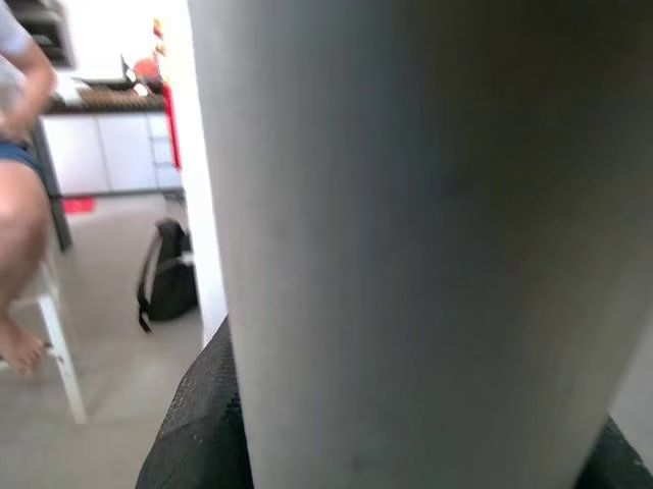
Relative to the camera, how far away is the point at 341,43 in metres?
0.045

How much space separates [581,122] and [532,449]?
46 mm

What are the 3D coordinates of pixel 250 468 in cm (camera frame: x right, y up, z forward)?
(-1.2, -3.7, 6.6)

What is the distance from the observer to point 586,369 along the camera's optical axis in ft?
0.187

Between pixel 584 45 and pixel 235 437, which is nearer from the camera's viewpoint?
pixel 584 45

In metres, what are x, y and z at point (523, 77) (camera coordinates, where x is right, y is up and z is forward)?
(0.021, 0.017, 0.044)

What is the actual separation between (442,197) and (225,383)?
0.152 feet

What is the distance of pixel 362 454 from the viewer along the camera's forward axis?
0.061 metres

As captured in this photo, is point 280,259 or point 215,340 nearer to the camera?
point 280,259

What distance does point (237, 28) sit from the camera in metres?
0.048

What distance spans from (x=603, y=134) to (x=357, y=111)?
0.028 metres

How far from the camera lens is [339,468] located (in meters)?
0.063

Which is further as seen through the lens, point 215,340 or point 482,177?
point 215,340

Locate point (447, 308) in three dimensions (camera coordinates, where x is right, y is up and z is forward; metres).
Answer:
(0.015, -0.009, 0.051)

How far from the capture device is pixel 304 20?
0.045 metres

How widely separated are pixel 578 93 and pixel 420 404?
1.69 inches

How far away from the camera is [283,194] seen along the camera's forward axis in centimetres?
5.1

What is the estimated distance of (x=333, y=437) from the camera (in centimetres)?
6.0

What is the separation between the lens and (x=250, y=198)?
5.4 centimetres

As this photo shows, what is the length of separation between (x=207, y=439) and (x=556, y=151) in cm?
6.1
